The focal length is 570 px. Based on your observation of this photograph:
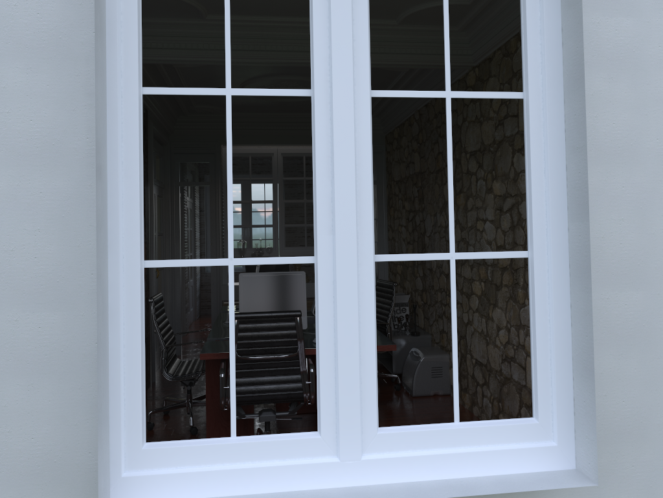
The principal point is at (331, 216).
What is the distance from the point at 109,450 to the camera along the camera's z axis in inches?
68.2

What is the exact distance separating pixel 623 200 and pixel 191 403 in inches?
145

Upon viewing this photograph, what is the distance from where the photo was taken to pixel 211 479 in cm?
177

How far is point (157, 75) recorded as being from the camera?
537cm

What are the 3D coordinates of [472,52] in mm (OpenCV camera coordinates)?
(1092, -1269, 4424)

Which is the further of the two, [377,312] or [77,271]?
[377,312]

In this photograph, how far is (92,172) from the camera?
6.17 ft

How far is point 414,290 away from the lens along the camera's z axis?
6.36 metres

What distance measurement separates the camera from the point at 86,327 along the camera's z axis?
186 cm

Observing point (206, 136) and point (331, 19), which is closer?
point (331, 19)

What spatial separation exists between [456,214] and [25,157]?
376 centimetres

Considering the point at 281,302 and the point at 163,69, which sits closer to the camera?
the point at 281,302

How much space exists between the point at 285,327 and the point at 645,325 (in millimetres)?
2039

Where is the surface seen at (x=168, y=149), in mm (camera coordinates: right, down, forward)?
(-2036, -839, 7141)

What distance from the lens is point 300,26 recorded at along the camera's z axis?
4119 millimetres

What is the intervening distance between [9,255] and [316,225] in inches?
39.0

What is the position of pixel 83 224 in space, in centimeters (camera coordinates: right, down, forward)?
(-81, 3, 187)

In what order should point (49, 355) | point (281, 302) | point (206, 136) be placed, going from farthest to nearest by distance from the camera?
point (206, 136) → point (281, 302) → point (49, 355)

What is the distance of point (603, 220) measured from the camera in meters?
2.11

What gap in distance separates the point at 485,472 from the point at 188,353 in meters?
6.02

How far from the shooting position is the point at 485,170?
4336 mm

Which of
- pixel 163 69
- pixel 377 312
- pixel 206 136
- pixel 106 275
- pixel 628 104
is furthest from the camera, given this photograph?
pixel 206 136

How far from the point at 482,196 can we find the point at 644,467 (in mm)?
2553
